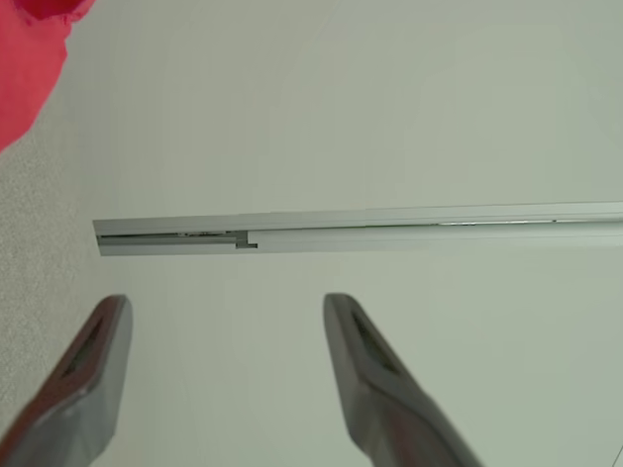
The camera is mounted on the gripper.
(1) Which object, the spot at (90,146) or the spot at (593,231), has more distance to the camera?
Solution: spot at (593,231)
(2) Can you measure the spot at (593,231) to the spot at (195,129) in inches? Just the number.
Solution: 24.8
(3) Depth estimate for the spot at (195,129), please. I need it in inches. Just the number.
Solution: 26.8
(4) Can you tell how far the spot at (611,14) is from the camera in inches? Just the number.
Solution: 27.1
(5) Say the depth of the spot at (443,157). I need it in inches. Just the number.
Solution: 29.3
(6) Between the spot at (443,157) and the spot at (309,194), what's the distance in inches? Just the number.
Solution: 7.8
